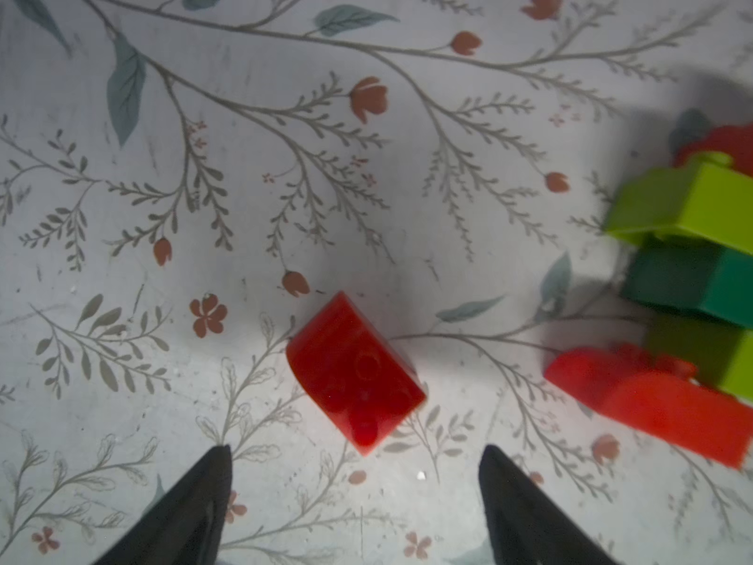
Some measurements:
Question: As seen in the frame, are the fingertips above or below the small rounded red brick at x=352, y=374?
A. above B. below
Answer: B. below

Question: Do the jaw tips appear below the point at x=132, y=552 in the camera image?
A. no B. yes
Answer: A. no

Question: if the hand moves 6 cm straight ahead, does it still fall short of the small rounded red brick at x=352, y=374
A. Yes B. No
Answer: B. No

